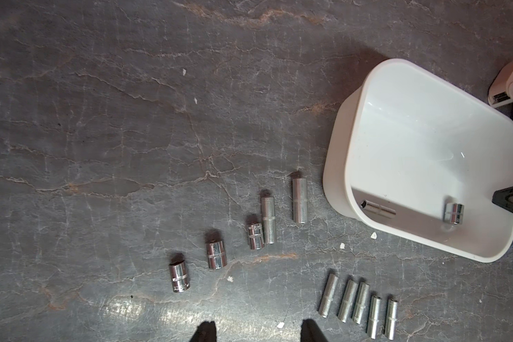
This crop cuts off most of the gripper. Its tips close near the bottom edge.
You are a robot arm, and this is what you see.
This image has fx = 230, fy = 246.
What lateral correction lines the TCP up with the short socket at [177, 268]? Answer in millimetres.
77 left
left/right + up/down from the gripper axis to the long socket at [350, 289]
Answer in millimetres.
114 right, then 132 down
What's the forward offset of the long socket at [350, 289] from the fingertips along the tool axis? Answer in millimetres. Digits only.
145
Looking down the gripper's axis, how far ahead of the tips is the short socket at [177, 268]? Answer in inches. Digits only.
4.4
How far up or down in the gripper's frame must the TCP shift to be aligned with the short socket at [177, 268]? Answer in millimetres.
70 down
